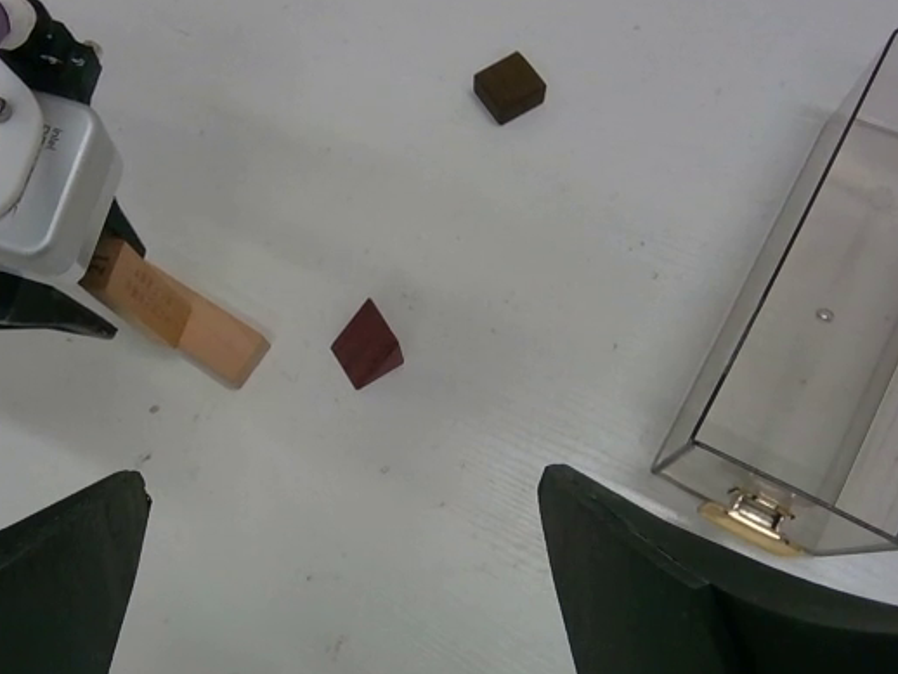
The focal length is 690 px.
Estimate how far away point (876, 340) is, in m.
0.32
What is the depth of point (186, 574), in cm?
34.0
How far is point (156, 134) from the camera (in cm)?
42.0
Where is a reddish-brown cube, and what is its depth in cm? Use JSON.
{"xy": [368, 347], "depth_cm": 34.2}
